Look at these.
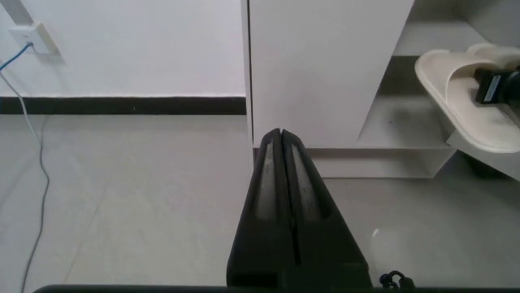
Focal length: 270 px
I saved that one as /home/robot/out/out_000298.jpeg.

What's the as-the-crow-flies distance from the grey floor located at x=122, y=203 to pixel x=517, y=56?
Around 73.3 centimeters
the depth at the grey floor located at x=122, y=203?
Around 60.6 centimeters
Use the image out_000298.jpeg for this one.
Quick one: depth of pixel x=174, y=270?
Around 52.2 centimeters
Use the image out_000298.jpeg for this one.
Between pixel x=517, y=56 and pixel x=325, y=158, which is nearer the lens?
Pixel x=517, y=56
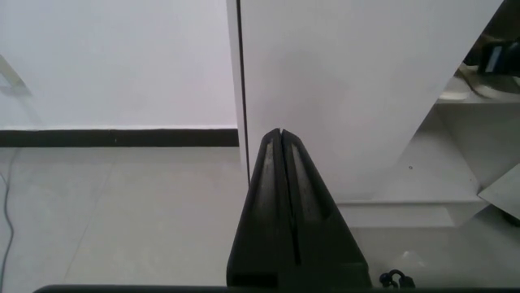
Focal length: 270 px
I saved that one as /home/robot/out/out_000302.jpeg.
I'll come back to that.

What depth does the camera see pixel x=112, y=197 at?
Around 59.3 centimeters
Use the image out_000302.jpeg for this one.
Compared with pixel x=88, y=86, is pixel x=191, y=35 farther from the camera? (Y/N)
N
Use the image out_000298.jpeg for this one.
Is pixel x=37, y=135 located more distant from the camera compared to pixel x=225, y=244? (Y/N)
Y
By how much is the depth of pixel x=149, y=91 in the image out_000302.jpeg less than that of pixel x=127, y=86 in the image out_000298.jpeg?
14.7 centimeters
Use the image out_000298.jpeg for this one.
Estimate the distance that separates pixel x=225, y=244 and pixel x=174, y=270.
Around 11.0 centimeters
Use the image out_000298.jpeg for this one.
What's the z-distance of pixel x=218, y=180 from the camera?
Around 63.9 centimeters
